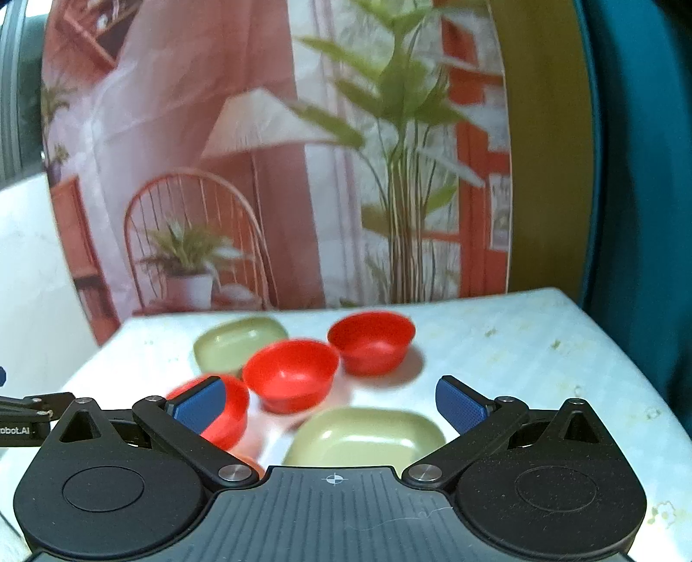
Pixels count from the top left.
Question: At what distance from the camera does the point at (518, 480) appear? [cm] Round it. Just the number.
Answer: 5

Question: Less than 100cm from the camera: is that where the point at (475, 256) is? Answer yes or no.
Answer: yes

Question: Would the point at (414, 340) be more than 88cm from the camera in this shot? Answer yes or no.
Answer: no

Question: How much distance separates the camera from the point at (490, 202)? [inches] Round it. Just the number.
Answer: 21

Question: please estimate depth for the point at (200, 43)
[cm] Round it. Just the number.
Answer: 47

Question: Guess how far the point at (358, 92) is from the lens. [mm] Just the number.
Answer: 498

